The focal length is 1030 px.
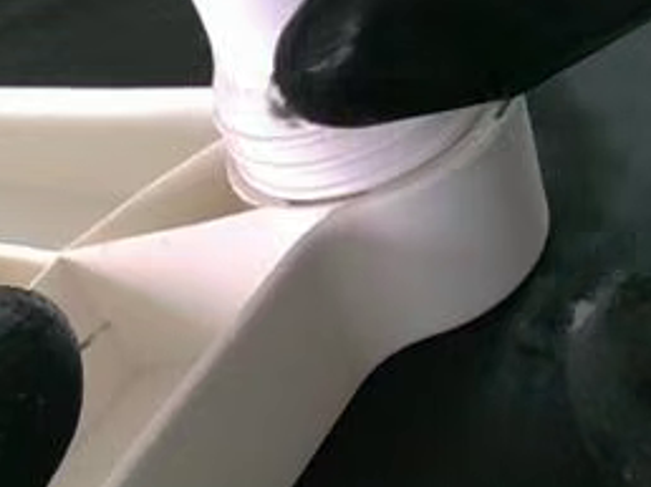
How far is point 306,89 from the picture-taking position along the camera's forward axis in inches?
5.49

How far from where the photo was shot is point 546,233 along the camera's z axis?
0.215 meters

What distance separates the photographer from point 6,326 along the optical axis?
0.085 metres

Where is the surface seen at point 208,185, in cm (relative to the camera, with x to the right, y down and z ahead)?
(-2.3, -1.1, 19.6)

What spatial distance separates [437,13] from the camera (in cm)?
13.7

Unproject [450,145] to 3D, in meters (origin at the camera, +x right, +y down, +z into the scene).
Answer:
(0.021, -0.017, 0.178)

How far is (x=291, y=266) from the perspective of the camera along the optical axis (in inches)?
6.54

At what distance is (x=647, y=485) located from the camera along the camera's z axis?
3.47 inches

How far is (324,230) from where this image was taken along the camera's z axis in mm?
169

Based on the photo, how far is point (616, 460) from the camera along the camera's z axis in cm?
9.5

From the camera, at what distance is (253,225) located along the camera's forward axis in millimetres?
175

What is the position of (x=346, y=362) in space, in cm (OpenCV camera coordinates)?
(0.3, 2.1, 18.4)
